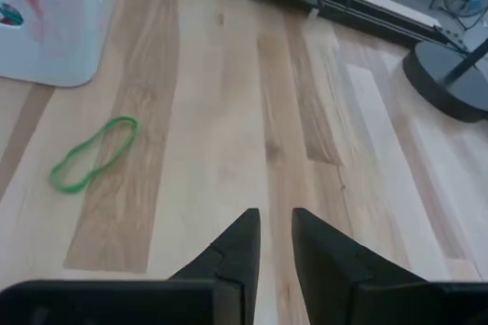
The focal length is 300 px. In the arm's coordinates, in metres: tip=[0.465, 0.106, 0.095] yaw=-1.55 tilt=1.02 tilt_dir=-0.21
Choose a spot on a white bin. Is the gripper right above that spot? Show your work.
White bin: pixel (45, 52)
Where the gripper would land: (204, 290)
Offset right in the image ≈ -0.134 m
Offset up in the image ≈ 0.137 m
Image right, in the arm's axes = (cos(yaw), sin(yaw)) = (cos(-1.55), sin(-1.55)) = (0.021, -1.000)
Image up, in the arm's axes = (-sin(yaw), cos(yaw)) = (1.000, 0.021)
Move = offset right × image right + offset up × image up = -0.134 × (0.021, -1.000) + 0.137 × (1.000, 0.021) = (0.134, 0.137) m
Target = tip + move = (0.465, 0.106) + (0.134, 0.137) = (0.599, 0.243) m
Length of the move = √(0.134² + 0.137²) = 0.192 m
Lined up (within 0.02 m)? 0.192 ≥ 0.02, so no
